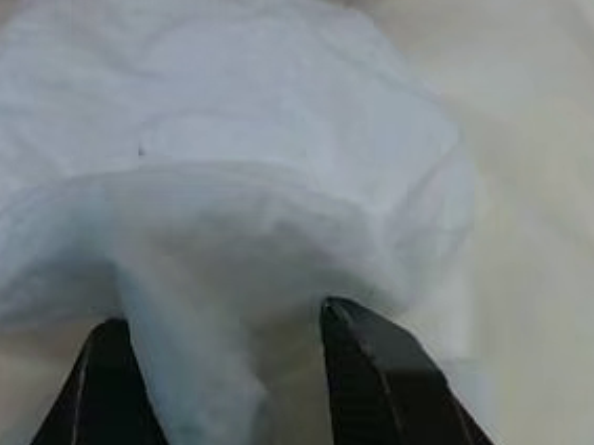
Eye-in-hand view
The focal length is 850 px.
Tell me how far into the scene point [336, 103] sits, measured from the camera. Close to 12.1 cm.
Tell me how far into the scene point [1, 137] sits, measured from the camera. Close to 10.5 cm.
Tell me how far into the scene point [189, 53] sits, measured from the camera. Close to 12.4 cm.
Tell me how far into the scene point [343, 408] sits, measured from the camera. Close to 8.9 cm.
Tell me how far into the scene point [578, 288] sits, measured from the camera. Close to 13.7 cm.
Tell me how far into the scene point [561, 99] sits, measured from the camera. Close to 15.6 cm.
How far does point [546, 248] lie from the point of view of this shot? Maybe 13.9 cm.
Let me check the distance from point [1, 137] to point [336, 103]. Best guess: 4.7 cm.
